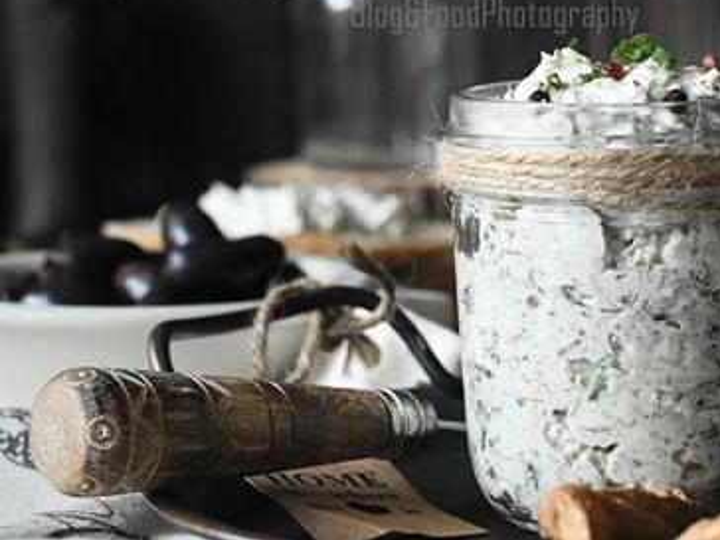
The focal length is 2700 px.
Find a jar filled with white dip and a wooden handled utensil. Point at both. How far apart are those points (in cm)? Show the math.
Jar filled with white dip: at (626, 277), depth ~ 62.2 cm
Wooden handled utensil: at (206, 428), depth ~ 63.6 cm
Difference in the image plane ~ 10.5 cm
Depth difference = 63.6 - 62.2 = 1.4 cm
Straight-line distance = sqrt(difference in the image plane**2 + depth difference**2) = sqrt(10.5**2 + 1.4**2) = 10.6 cm
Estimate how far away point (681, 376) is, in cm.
62.8
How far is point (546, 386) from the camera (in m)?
0.632
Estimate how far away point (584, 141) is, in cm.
61.6
